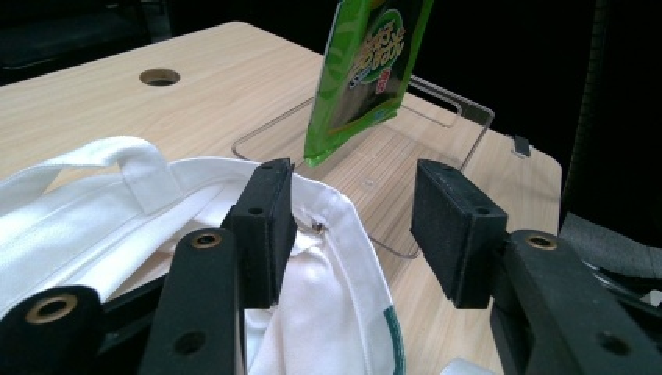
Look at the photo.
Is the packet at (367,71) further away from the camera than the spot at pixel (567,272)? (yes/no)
yes
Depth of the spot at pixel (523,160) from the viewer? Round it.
Roughly 46 cm from the viewpoint.
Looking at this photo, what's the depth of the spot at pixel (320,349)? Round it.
Its depth is about 20 cm.
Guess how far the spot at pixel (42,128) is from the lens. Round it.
Approximately 34 cm.
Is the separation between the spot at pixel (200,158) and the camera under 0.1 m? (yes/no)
no
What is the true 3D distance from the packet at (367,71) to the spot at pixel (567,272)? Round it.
My estimate is 19 cm.
